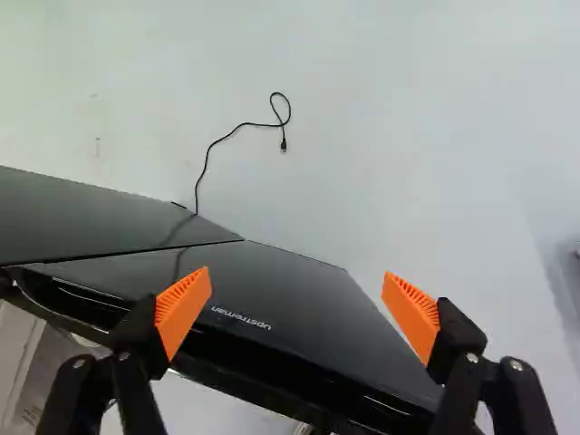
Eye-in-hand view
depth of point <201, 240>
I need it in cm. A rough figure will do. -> The camera is 63 centimetres from point <201, 240>.
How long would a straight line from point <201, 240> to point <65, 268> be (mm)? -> Roughly 395 millimetres.
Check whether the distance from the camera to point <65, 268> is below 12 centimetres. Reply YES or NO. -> NO
